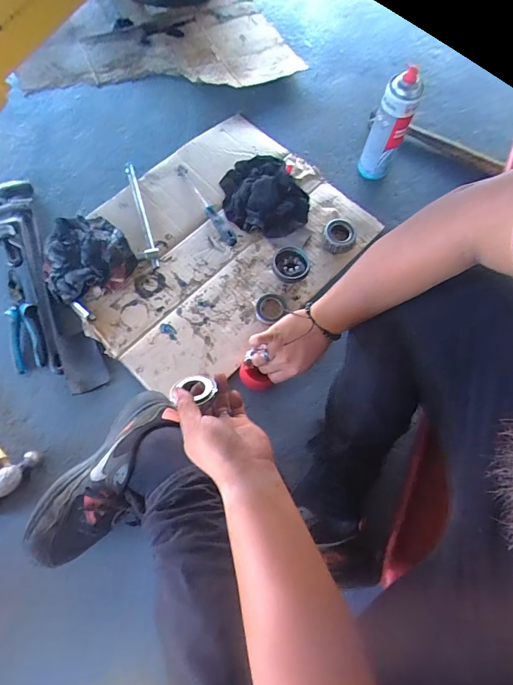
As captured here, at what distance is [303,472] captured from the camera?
57.2 centimetres

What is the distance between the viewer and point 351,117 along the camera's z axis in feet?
2.92

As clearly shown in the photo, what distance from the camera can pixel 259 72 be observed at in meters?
0.90

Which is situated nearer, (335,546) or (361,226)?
(335,546)

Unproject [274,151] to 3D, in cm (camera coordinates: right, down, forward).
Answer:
(4.0, -41.7, 83.2)

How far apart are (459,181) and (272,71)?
19.51 inches

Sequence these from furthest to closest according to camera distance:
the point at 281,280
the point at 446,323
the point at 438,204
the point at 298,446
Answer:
the point at 281,280
the point at 298,446
the point at 446,323
the point at 438,204

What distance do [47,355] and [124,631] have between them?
445 millimetres

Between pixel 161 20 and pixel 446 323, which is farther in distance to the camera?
pixel 161 20

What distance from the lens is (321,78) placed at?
3.022 ft

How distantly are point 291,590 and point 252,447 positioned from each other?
13.3cm

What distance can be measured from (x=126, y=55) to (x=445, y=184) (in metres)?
0.81

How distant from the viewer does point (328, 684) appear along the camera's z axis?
0.977 ft

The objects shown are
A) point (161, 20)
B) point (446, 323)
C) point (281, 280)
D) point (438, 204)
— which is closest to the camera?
point (438, 204)

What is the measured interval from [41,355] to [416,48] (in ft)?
3.63

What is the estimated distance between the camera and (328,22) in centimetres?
99.6

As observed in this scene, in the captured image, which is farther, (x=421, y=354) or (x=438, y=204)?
(x=421, y=354)

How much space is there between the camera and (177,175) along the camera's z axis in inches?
31.60

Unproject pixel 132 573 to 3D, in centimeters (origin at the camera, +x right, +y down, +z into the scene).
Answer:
(-17.8, 33.1, 54.8)

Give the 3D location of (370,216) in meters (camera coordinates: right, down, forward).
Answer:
(0.240, -0.266, 0.803)

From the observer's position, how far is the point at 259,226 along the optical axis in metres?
0.77

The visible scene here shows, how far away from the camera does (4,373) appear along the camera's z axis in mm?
667

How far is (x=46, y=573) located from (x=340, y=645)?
17.73 inches
